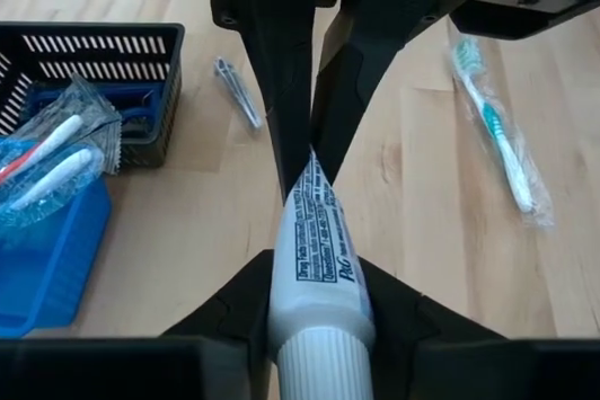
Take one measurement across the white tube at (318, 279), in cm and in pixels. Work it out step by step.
Actual span ≈ 1.9 cm
Edge pixels: (272, 279), (363, 279)
Span in the image = 363 − 272 = 91 px
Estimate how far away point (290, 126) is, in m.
0.109
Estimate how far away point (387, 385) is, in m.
0.070
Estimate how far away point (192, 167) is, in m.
0.281
